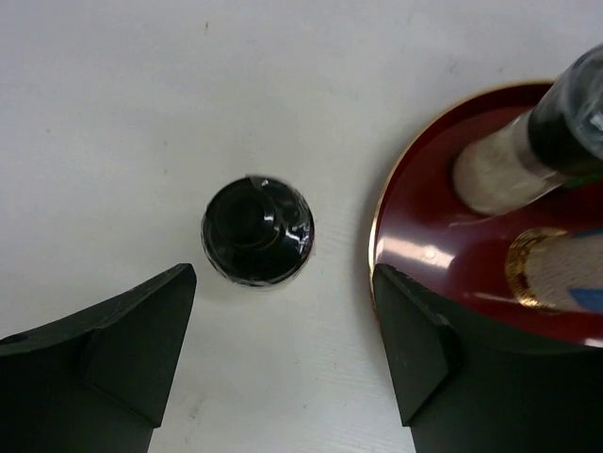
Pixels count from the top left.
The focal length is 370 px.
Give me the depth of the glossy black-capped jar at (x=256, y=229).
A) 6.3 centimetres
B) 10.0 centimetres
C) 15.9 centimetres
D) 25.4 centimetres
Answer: C) 15.9 centimetres
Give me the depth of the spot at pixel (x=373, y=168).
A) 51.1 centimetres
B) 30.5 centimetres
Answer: B) 30.5 centimetres
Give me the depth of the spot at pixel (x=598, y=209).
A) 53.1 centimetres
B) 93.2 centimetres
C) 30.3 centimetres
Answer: C) 30.3 centimetres
